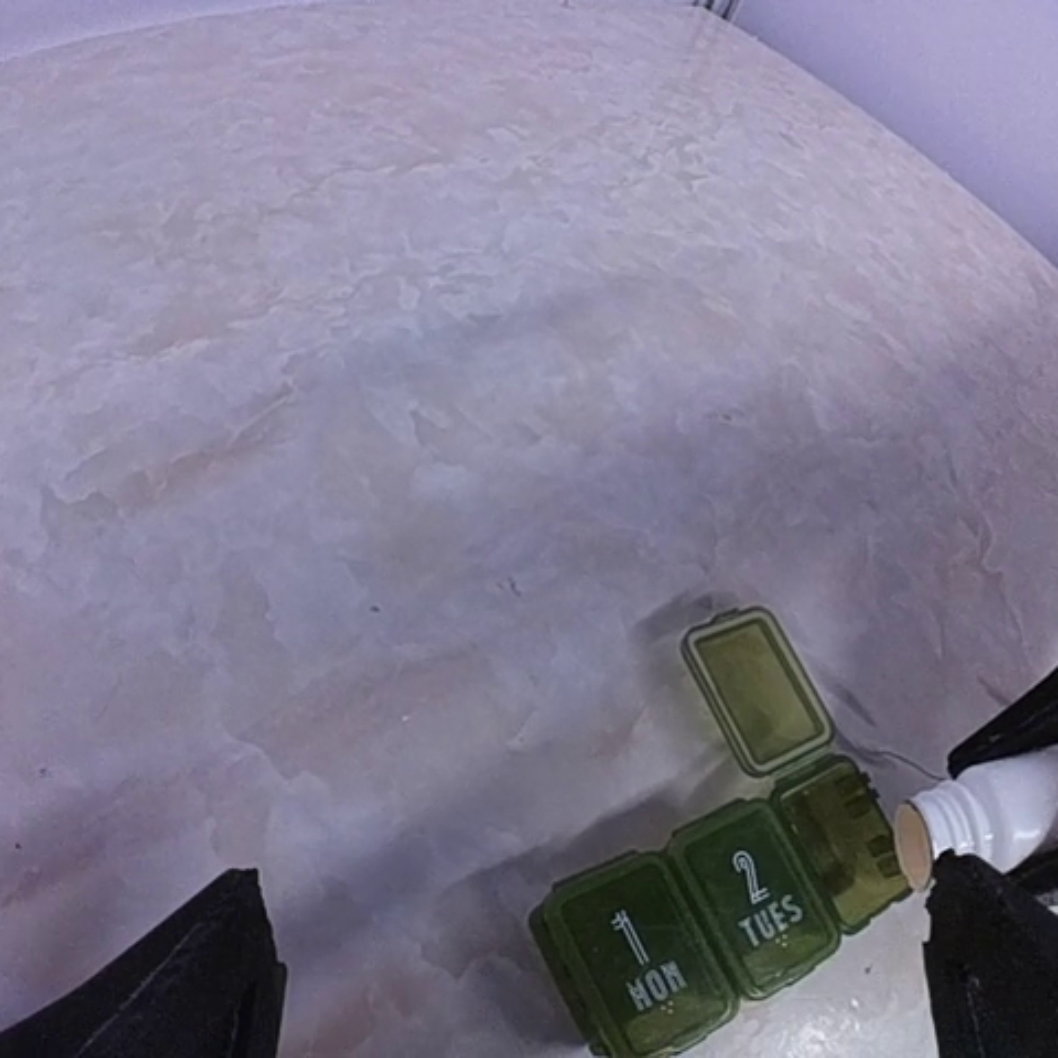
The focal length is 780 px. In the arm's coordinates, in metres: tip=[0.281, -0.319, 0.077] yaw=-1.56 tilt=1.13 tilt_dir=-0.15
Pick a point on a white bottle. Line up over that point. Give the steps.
White bottle: pixel (1021, 803)
Going straight down, the gripper lands at: (498, 962)
Error right in the image ≈ 0.097 m
Error up in the image ≈ 0.020 m
Image right, in the arm's axes = (cos(yaw), sin(yaw)) = (cos(-1.56), sin(-1.56)) = (0.011, -1.000)
Image up, in the arm's axes = (-sin(yaw), cos(yaw)) = (1.000, 0.011)
Move = error right · image right + error up · image up = 0.097 · (0.011, -1.000) + 0.020 · (1.000, 0.011) = (0.021, -0.097) m
New position = tip + move = (0.281, -0.319) + (0.021, -0.097) = (0.302, -0.416) m
Length of the move = √(0.021² + (-0.097)²) = 0.099 m
Lined up already (within 0.02 m)? 0.099 ≥ 0.02, so no
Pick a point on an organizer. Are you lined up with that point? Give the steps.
Organizer: pixel (732, 907)
Going straight down, the gripper lands at: (498, 962)
Error right in the image ≈ 0.044 m
Error up in the image ≈ 0.010 m
Image right, in the arm's axes = (cos(yaw), sin(yaw)) = (cos(-1.56), sin(-1.56)) = (0.011, -1.000)
Image up, in the arm's axes = (-sin(yaw), cos(yaw)) = (1.000, 0.011)
Move = error right · image right + error up · image up = 0.044 · (0.011, -1.000) + 0.010 · (1.000, 0.011) = (0.010, -0.044) m
New position = tip + move = (0.281, -0.319) + (0.010, -0.044) = (0.291, -0.363) m
Length of the move = √(0.010² + (-0.044)²) = 0.045 m
Lined up (within 0.02 m)? 0.045 ≥ 0.02, so no
